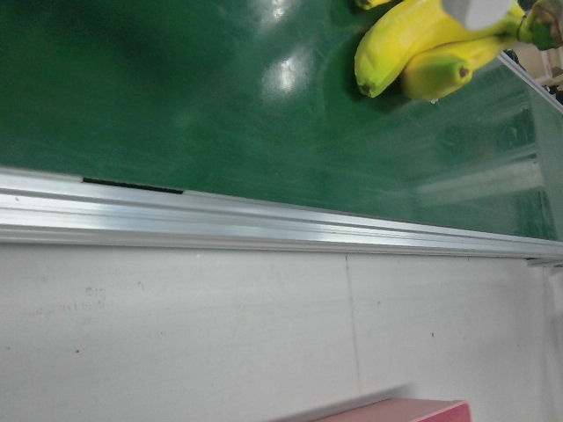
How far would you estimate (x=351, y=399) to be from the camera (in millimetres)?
534

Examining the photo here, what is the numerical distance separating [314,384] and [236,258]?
0.619 feet

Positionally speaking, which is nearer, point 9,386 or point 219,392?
point 9,386

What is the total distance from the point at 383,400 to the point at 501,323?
1.513ft

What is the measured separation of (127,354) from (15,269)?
0.116 m

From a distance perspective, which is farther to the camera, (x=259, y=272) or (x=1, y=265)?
(x=259, y=272)

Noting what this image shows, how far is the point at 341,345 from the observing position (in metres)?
0.542

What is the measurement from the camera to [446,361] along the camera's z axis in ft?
2.324

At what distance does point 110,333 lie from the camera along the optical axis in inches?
13.77

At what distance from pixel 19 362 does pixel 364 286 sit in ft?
1.416

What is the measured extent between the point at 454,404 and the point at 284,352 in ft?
0.769

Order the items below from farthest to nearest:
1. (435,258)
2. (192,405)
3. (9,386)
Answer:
(435,258) > (192,405) > (9,386)

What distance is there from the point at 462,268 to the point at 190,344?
612 millimetres

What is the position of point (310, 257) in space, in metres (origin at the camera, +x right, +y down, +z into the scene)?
(0.037, 0.061, 0.531)

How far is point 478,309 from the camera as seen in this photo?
0.827m

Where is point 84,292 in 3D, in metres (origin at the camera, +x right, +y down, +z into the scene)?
(-0.167, 0.069, 0.342)

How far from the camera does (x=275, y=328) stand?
47.3 centimetres

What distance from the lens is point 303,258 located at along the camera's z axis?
0.522 meters

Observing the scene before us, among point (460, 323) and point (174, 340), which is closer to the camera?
point (174, 340)

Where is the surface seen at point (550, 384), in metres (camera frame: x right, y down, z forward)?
(0.676, 0.440, 1.020)

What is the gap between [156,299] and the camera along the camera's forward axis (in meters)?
0.383

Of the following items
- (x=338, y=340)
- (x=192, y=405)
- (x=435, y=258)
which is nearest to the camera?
(x=192, y=405)

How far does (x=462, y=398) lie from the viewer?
72.1 centimetres
